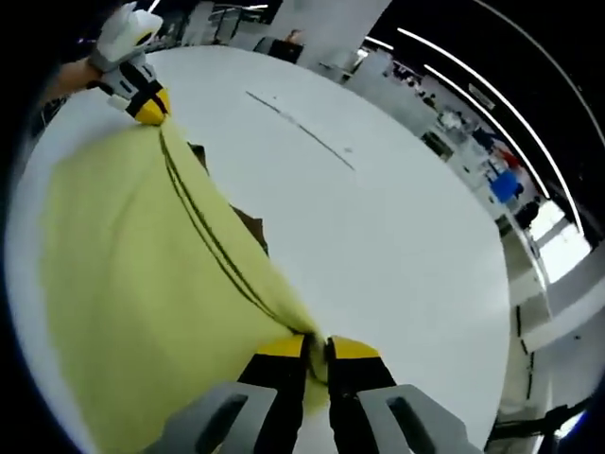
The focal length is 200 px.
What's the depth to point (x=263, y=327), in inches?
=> 4.2
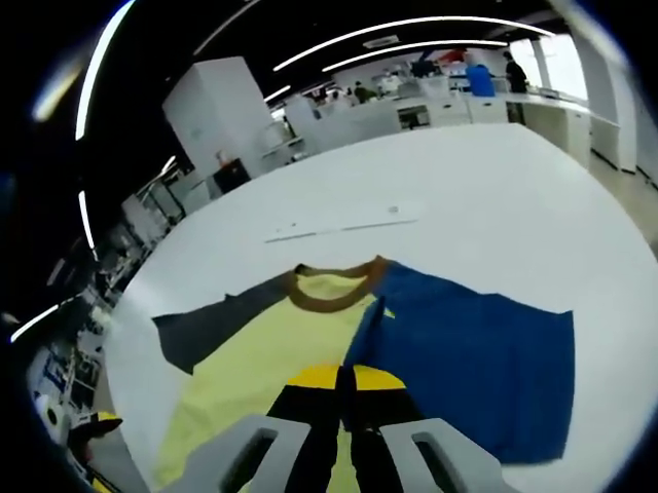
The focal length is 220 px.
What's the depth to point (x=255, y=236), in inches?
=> 18.5
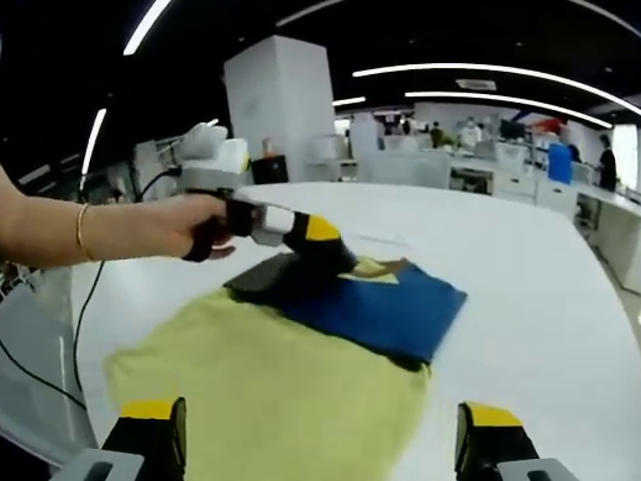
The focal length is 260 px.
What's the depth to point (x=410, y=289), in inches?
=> 13.3
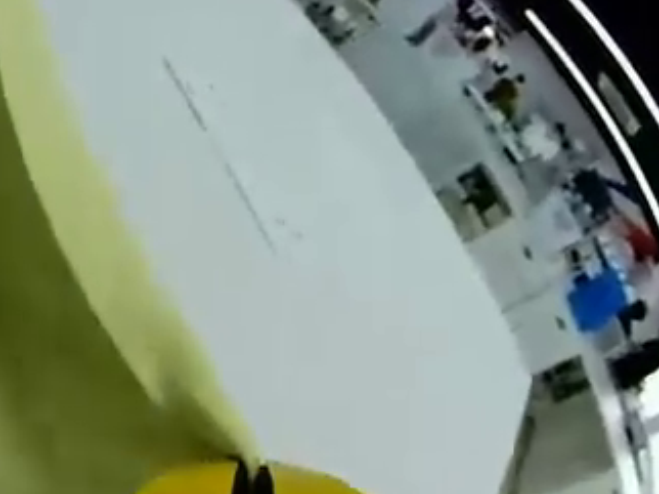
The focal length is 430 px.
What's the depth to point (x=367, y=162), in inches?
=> 29.3
